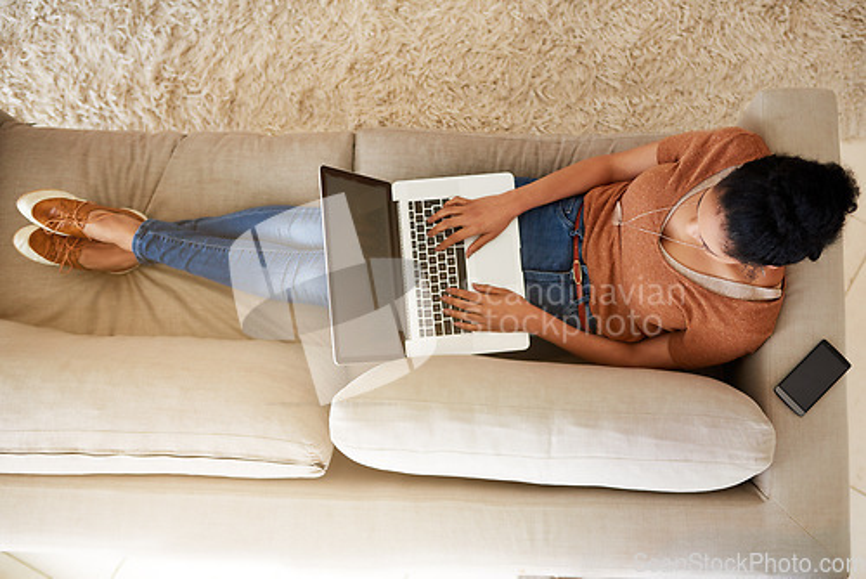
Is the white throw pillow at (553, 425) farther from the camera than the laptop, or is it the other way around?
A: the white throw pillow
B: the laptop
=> B
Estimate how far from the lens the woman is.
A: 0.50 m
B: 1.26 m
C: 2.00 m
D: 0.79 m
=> B
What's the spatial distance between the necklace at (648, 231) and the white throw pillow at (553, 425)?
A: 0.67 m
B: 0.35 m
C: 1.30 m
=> B
